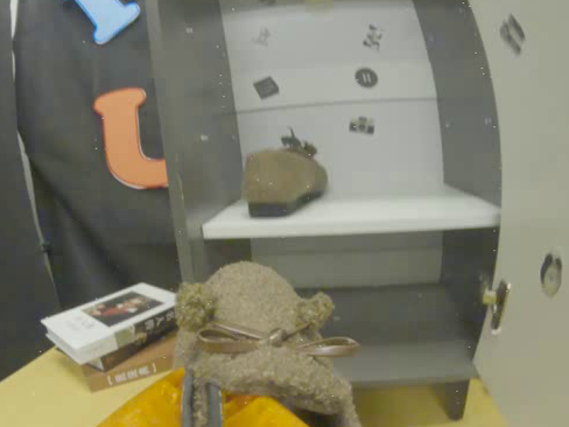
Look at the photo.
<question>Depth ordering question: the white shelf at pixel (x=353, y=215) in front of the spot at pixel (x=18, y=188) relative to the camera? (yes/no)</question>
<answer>yes</answer>
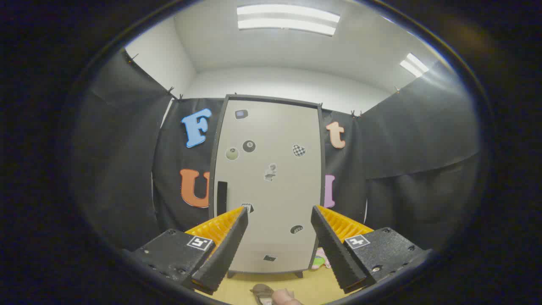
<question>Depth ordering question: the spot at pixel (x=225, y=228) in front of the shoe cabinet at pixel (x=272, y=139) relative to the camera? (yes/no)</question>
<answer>yes</answer>
